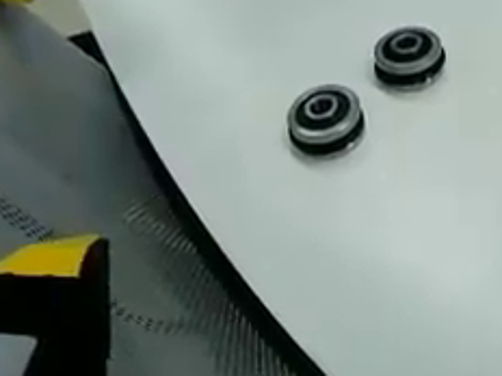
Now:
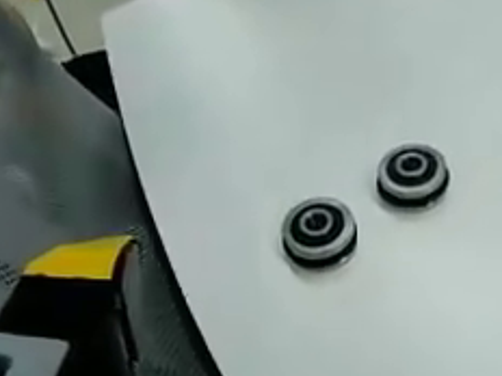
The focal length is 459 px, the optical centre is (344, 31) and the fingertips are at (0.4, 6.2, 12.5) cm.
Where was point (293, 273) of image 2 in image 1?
[302, 163]
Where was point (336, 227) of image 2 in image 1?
[341, 110]
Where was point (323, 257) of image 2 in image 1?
[331, 140]
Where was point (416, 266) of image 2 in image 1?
[423, 146]
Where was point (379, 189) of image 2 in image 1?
[376, 70]
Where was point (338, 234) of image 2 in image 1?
[344, 116]
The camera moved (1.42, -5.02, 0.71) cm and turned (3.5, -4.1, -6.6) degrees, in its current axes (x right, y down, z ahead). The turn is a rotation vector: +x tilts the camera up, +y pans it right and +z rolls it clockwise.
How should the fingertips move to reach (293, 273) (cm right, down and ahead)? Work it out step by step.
In image 1: (302, 163)
Lens distortion: too large to triangulate
Depth by eye ≈ 23.1 cm
Right of the camera ≈ -2.9 cm
Down from the camera ≈ 13.6 cm
Offset = (right, down, depth) − fingertips = (-2.9, 13.6, 23.1) − (0.4, 6.2, 12.5) = (-3.3, 7.4, 10.6) cm
Between the fingers? no
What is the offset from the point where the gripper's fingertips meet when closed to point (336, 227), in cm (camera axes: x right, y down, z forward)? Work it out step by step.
In image 1: (341, 110)
Lens distortion: too large to triangulate
Depth by eye ≈ 23.4 cm
Right of the camera ≈ -0.4 cm
Down from the camera ≈ 10.7 cm
Offset = (right, down, depth) − fingertips = (-0.4, 10.7, 23.4) − (0.4, 6.2, 12.5) = (-0.8, 4.5, 10.9) cm
Between the fingers? no
